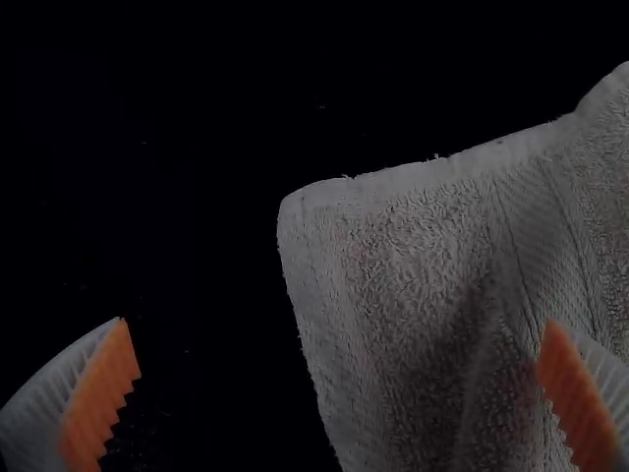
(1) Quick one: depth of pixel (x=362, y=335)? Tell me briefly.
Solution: 6 in or so.
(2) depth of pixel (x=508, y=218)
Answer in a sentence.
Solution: The camera is 6 in from pixel (x=508, y=218).
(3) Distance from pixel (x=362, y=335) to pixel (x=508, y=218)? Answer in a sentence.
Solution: I get 2 in.
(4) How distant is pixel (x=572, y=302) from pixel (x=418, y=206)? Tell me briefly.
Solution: Approximately 2 in.
